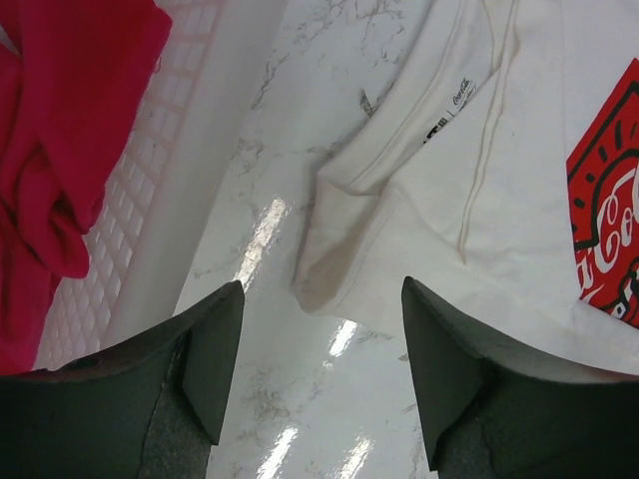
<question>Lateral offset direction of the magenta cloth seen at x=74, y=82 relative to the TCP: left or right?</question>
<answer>The magenta cloth seen at x=74, y=82? left.</answer>
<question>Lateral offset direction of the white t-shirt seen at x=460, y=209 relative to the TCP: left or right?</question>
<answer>The white t-shirt seen at x=460, y=209? right.</answer>
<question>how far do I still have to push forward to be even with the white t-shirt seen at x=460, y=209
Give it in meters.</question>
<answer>0.115 m along the approach axis.</answer>
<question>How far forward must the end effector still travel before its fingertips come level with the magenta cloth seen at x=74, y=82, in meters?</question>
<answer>Approximately 0.039 m.</answer>
